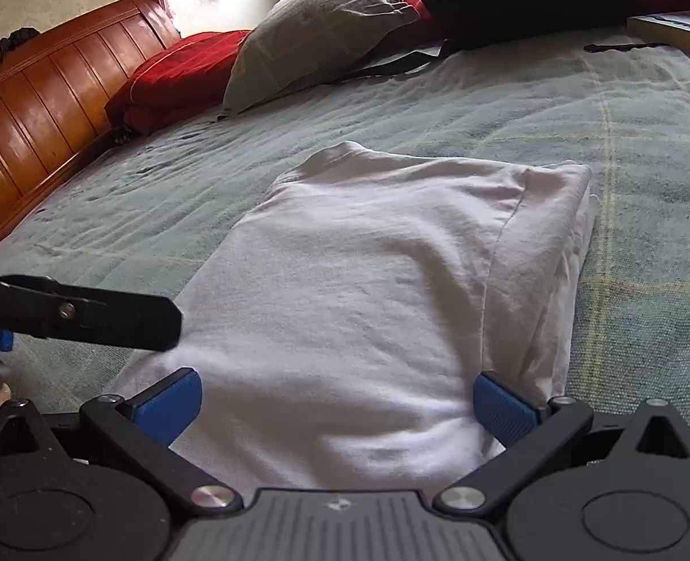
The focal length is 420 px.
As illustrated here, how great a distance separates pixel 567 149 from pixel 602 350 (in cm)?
16.9

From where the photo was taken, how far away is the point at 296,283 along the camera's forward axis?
0.724 feet

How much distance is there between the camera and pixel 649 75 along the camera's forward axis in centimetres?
31.2

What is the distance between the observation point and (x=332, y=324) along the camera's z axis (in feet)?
0.61

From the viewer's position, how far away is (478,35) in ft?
1.81

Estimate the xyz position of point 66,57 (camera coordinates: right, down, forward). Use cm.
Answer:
(-101.8, -81.4, 114.5)

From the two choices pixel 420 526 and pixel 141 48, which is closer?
pixel 420 526

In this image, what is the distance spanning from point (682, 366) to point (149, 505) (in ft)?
0.57

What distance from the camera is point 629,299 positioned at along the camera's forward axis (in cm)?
15.4

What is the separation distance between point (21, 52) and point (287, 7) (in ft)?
3.44

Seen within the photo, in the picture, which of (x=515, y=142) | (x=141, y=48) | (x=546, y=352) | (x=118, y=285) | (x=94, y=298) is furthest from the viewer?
(x=141, y=48)

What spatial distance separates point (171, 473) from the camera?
61 mm

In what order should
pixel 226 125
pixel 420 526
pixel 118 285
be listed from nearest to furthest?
pixel 420 526 < pixel 118 285 < pixel 226 125

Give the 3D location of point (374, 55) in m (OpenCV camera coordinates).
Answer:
(0.055, -0.416, 0.705)

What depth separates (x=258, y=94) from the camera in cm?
77.0

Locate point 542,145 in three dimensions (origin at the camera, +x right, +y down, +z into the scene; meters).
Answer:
(0.141, -0.095, 0.268)

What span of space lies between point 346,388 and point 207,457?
71 millimetres

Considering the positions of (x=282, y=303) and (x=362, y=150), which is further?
(x=362, y=150)

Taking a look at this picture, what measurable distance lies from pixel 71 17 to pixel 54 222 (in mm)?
1143

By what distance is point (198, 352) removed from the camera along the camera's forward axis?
0.21 meters

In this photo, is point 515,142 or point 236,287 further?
point 515,142

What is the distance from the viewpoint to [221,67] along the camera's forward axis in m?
0.94

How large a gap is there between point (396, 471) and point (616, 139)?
0.864 ft
